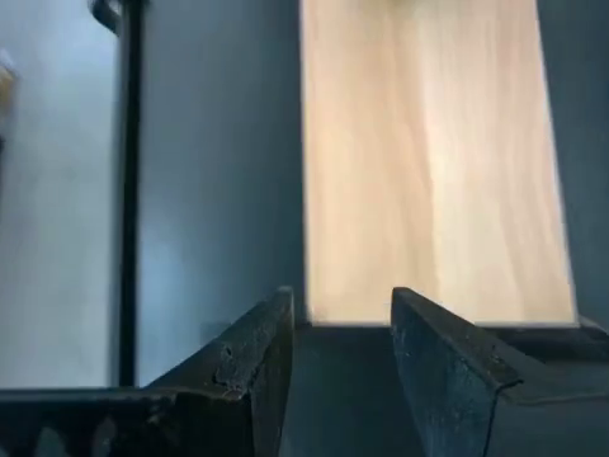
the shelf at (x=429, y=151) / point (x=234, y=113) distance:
249 millimeters
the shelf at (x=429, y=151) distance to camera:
333 millimeters
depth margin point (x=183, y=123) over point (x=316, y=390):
132 millimeters
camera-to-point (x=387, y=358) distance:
363 millimeters
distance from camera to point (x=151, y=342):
494 millimeters
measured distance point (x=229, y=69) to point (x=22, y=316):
2140 millimeters
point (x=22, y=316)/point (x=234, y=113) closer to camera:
point (x=234, y=113)
